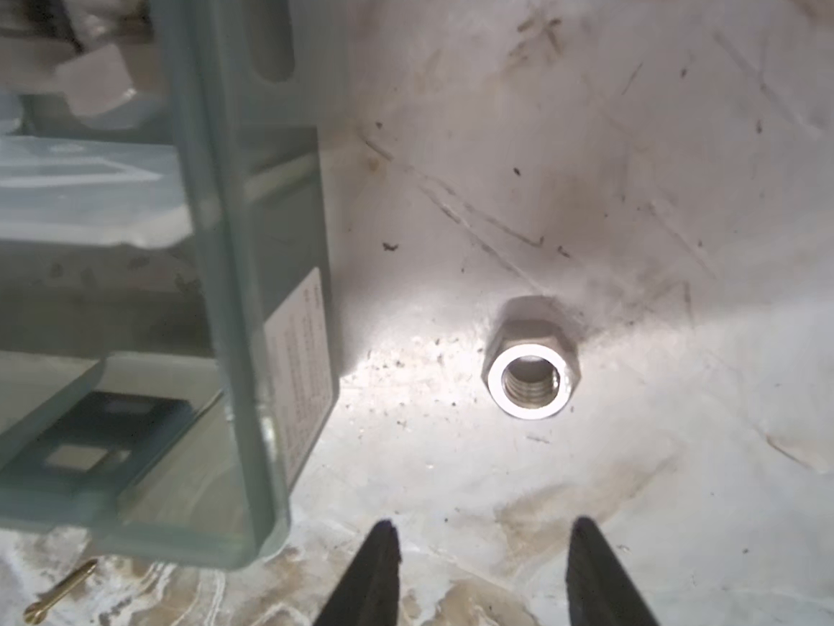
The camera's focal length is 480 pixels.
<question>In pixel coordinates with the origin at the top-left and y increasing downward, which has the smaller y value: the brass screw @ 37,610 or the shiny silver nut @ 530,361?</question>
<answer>the shiny silver nut</answer>
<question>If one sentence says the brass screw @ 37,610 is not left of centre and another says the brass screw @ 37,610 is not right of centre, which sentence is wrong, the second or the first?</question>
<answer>the first</answer>
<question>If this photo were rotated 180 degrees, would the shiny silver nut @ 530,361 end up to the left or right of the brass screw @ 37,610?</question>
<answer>left</answer>
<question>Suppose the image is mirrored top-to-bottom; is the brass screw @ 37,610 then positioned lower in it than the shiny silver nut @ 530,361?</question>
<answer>no</answer>
